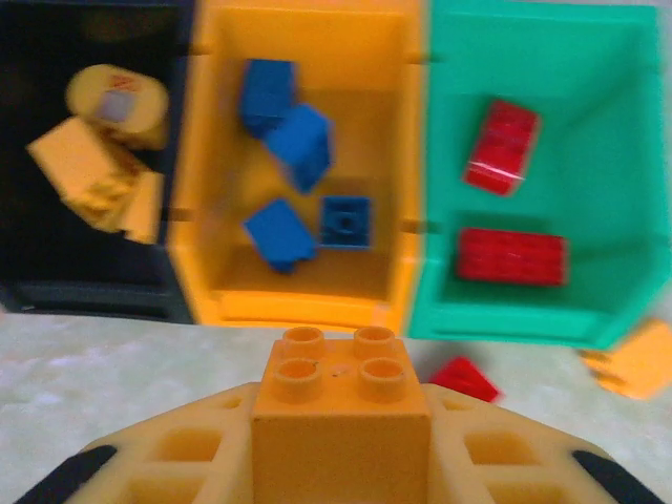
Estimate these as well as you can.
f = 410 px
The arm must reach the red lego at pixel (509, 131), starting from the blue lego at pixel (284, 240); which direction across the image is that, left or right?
Right

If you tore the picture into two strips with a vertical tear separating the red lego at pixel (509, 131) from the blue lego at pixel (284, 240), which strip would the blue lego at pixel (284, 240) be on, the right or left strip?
Left

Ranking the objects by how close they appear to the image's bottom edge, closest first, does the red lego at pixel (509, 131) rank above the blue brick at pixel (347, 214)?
No

